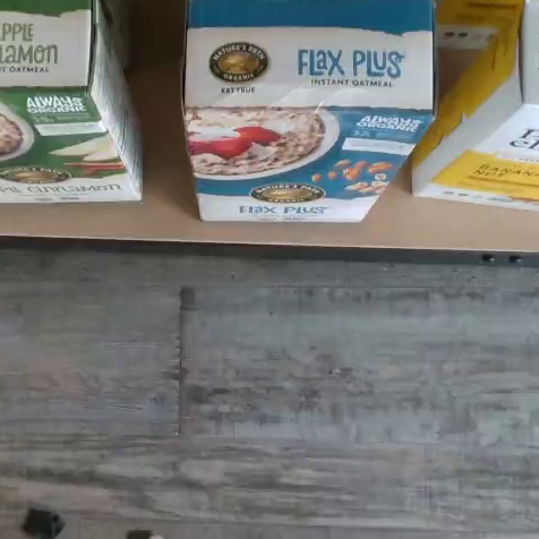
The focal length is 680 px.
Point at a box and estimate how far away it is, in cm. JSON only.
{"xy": [308, 91], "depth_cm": 33.9}
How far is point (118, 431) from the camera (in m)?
0.60
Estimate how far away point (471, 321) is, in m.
0.60
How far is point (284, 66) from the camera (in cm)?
34.1
